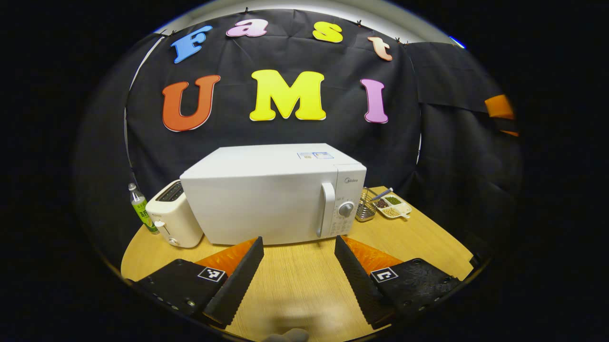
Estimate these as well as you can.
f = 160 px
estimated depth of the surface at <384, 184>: 85.6 cm.
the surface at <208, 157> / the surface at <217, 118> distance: 29.4 cm.
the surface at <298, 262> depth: 31.4 cm.
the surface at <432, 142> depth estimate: 68.2 cm.
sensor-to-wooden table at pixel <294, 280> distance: 26.2 cm.
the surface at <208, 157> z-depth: 36.3 cm.
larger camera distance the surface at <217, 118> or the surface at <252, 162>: The surface at <217, 118>.
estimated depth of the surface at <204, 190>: 25.4 cm.
